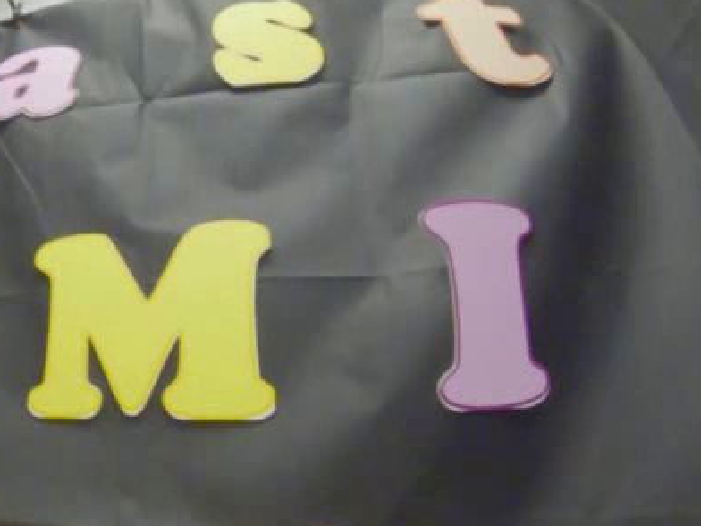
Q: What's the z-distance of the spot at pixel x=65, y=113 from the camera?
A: Around 983 millimeters.
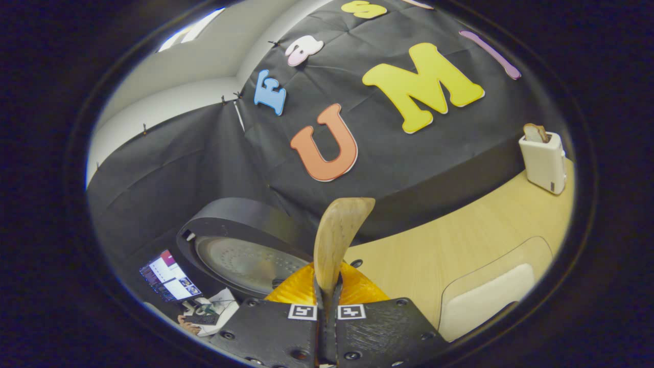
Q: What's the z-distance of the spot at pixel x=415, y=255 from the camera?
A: Around 439 millimeters.
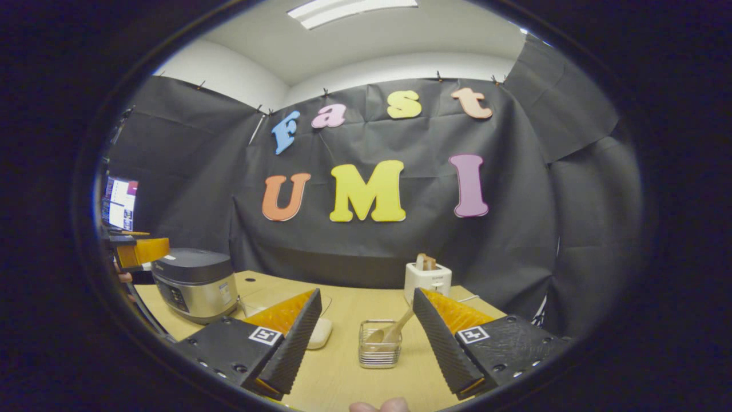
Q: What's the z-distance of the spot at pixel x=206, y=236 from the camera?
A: Around 900 millimeters.
